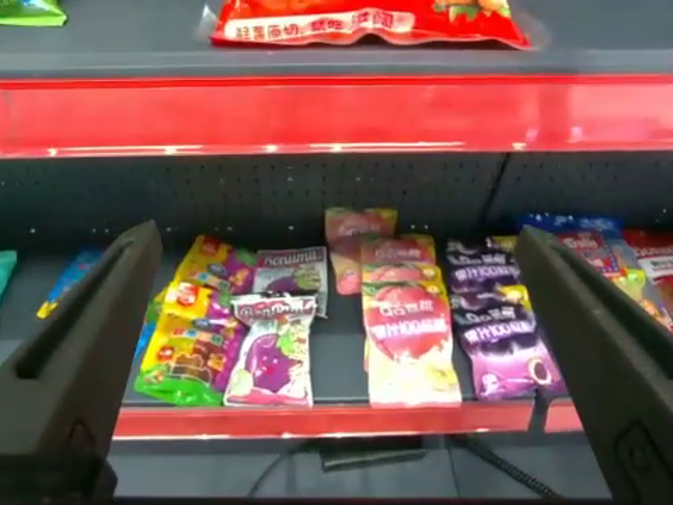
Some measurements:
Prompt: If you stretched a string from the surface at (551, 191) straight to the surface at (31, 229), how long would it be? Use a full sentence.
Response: The surface at (551, 191) and the surface at (31, 229) sit about 79.9 centimeters from each other.

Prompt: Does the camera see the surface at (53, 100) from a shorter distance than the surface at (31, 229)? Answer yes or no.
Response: yes

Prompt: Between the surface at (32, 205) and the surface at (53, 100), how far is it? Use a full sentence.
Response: A straight line from the surface at (53, 100) to the surface at (32, 205) would be 51.8 centimeters long.

